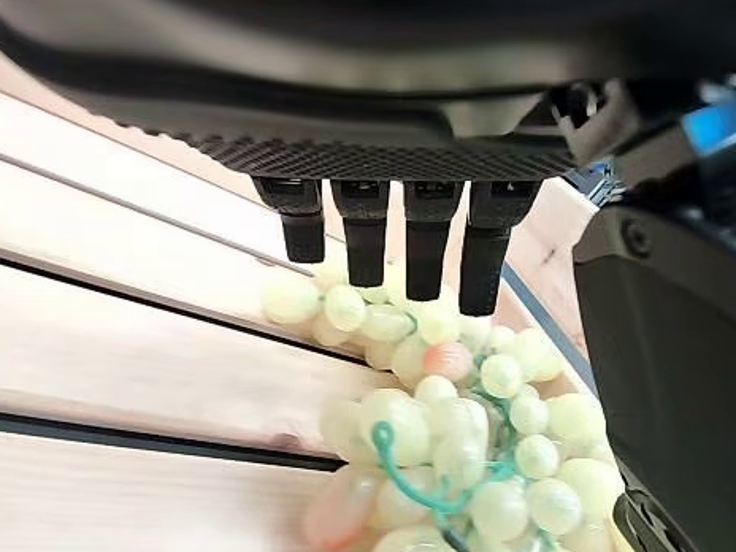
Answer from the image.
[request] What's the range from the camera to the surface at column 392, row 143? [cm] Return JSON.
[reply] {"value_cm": 7.0}
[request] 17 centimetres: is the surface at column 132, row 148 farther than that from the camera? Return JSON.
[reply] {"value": true}
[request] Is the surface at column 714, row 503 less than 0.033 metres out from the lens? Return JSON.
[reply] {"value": false}
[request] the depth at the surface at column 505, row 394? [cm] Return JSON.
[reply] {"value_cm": 20.2}
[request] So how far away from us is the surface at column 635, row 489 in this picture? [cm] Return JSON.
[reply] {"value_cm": 7.9}
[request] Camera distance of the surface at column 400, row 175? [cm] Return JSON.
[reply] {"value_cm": 8.7}
